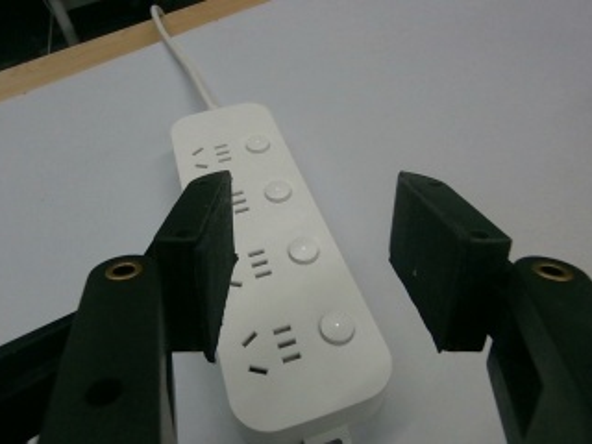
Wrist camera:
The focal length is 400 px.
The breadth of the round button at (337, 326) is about 14 millimetres.
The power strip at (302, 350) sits 167 millimetres from the camera.
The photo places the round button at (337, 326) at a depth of 171 millimetres.
